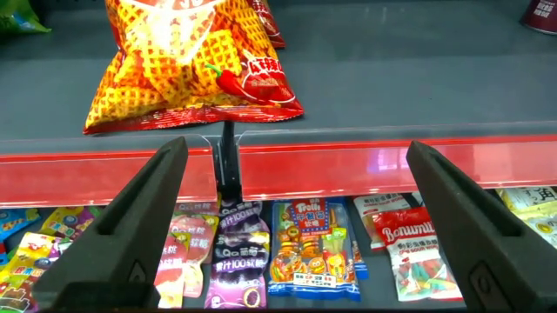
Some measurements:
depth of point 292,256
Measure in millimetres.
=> 549 millimetres or so.
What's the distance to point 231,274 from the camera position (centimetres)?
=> 52.7 centimetres or so.
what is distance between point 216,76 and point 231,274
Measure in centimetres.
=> My estimate is 42.7 centimetres.
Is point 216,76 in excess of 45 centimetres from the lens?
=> nope
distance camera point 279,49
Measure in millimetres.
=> Depth: 319 millimetres.
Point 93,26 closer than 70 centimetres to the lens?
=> yep
